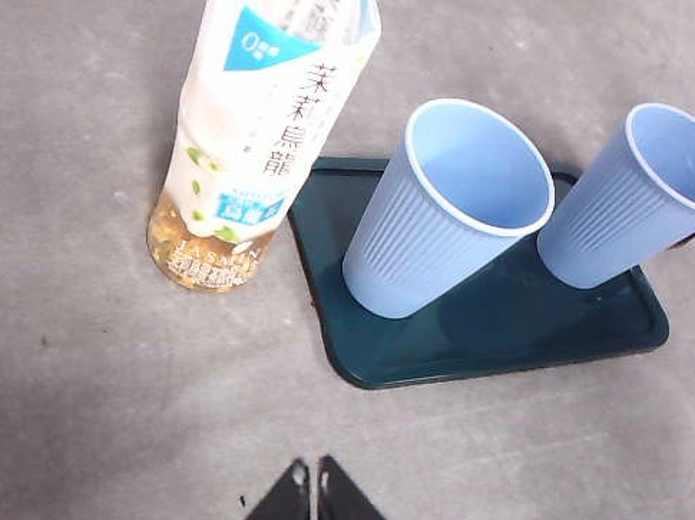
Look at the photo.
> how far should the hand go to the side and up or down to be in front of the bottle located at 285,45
left: 1.1 centimeters / up: 8.2 centimeters
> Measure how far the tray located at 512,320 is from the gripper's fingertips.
32.6 centimeters
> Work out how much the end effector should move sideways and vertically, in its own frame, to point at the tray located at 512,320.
right: 12.7 centimeters / down: 7.6 centimeters
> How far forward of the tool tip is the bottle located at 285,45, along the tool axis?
13.9 centimeters
